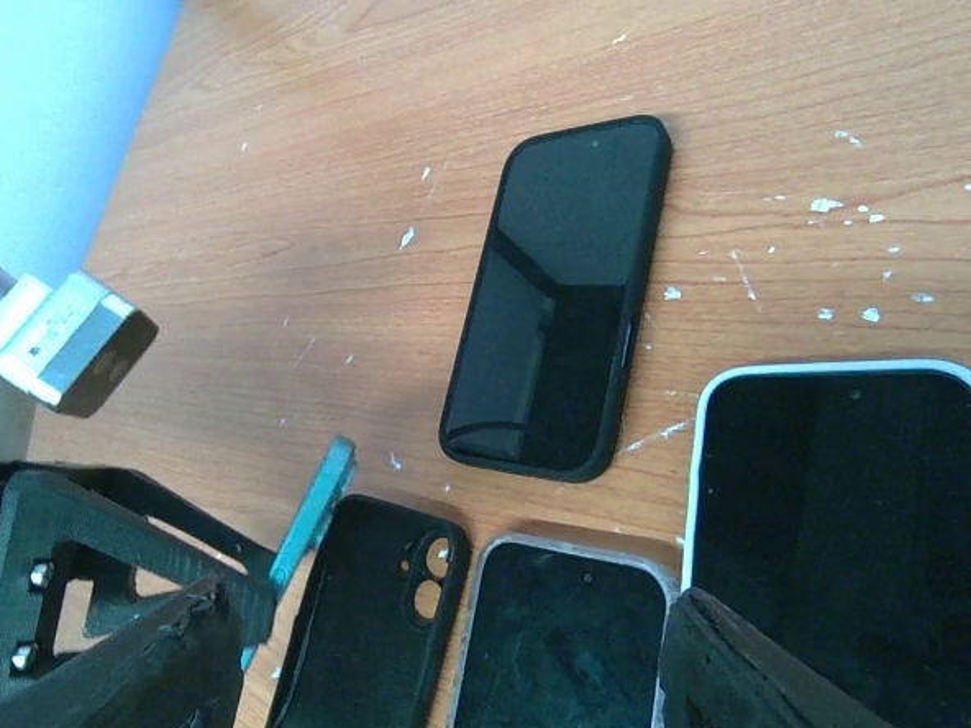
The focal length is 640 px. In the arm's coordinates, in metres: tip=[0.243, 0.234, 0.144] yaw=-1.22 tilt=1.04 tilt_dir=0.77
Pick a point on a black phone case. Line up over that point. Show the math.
Black phone case: pixel (364, 656)
Going straight down, the gripper lands at: (712, 640)
Offset right in the picture ≈ -0.140 m
Offset up in the picture ≈ -0.001 m
Picture right, in the arm's axes = (cos(yaw), sin(yaw)) = (cos(-1.22), sin(-1.22)) = (0.344, -0.939)
Picture up, in the arm's axes = (-sin(yaw), cos(yaw)) = (0.939, 0.344)
Move = offset right · picture right + offset up · picture up = -0.140 · (0.344, -0.939) + (-0.001) · (0.939, 0.344) = (-0.049, 0.131) m
Goal = tip + move = (0.243, 0.234) + (-0.049, 0.131) = (0.194, 0.365) m
Length of the move = √((-0.049)² + 0.131²) = 0.140 m
Lined up before moving (within 0.02 m)? 0.140 ≥ 0.02, so no
